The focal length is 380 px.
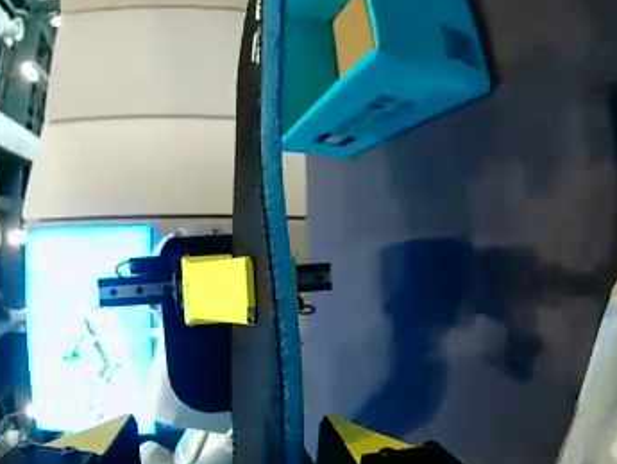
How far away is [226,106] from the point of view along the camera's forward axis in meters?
2.133

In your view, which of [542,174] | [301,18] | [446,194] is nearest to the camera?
[542,174]

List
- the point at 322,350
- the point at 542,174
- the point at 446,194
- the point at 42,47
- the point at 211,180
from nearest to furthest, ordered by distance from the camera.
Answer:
the point at 542,174, the point at 446,194, the point at 322,350, the point at 211,180, the point at 42,47

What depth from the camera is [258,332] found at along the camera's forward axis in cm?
10.5

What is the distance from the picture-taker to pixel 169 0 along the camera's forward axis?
6.514 ft

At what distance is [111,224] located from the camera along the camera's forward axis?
5.248ft

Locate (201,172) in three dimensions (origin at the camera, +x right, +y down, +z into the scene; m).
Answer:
(-0.560, -0.323, 1.935)

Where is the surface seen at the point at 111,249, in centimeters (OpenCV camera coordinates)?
(-90.8, 6.8, 158.0)

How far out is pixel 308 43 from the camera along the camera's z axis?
0.666 meters

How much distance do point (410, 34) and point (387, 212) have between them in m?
0.293

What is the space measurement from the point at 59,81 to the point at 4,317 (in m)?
4.621

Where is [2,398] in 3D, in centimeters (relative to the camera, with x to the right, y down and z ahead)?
(-474.3, 255.5, 404.1)

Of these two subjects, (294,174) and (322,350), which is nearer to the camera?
(322,350)

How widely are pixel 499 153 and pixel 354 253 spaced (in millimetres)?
352

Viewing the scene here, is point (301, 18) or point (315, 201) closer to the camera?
point (301, 18)

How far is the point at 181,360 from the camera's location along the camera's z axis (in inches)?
8.25

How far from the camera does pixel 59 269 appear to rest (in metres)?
1.473

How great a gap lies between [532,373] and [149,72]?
2301mm

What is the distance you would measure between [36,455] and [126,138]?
2.121 m

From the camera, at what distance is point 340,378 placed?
0.681 meters

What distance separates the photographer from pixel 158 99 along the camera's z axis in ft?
6.537

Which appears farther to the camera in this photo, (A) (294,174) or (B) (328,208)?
(A) (294,174)

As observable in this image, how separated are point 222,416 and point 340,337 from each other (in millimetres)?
500
